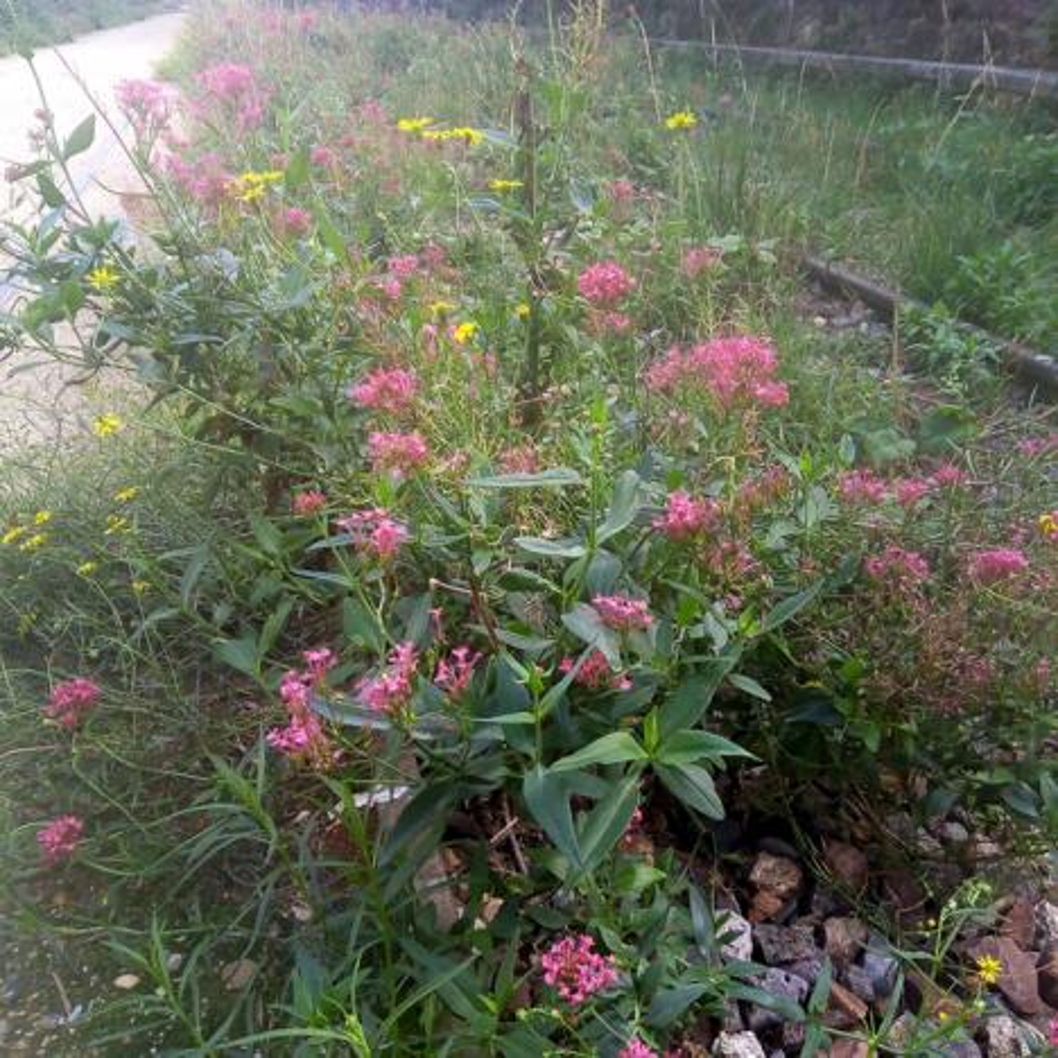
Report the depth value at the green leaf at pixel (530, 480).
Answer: Roughly 903 millimetres.
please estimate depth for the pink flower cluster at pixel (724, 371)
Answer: Roughly 973 millimetres.
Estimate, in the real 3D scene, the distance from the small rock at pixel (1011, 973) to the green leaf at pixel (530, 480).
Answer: Roughly 457 millimetres.
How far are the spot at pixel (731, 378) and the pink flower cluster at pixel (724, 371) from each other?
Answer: Roughly 7 millimetres.
